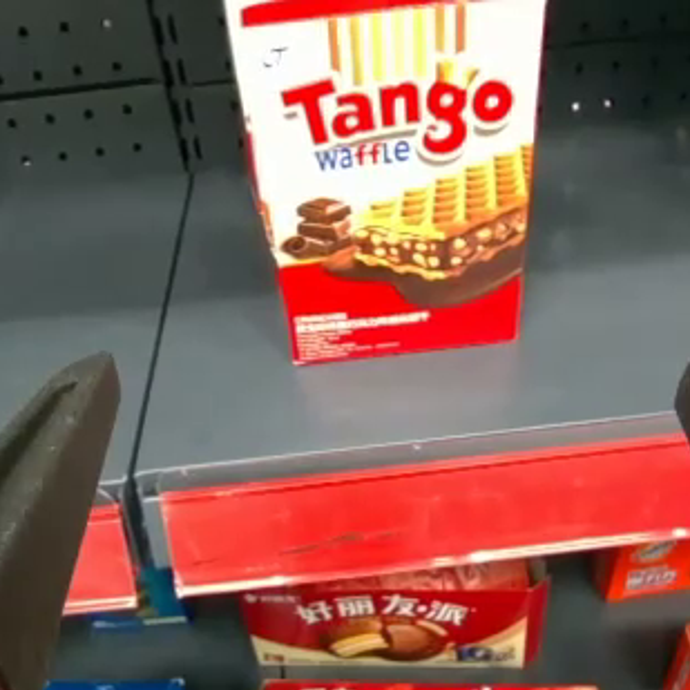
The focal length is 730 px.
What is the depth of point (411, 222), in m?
0.281
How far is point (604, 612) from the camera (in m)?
0.656
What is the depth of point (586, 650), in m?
0.631
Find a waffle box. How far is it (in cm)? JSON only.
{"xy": [391, 81], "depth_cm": 24.6}
